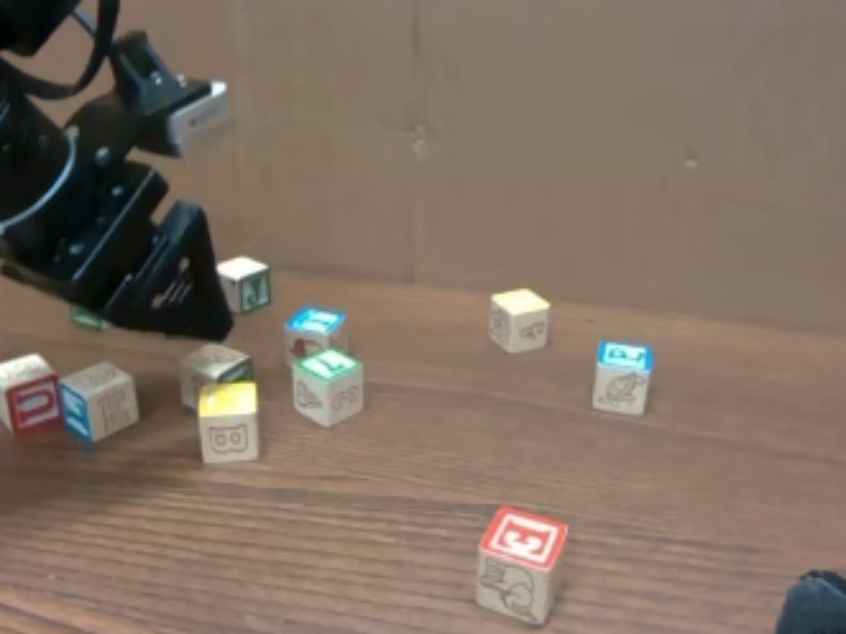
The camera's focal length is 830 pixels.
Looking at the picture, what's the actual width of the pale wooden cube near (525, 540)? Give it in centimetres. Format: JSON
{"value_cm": 3.1}

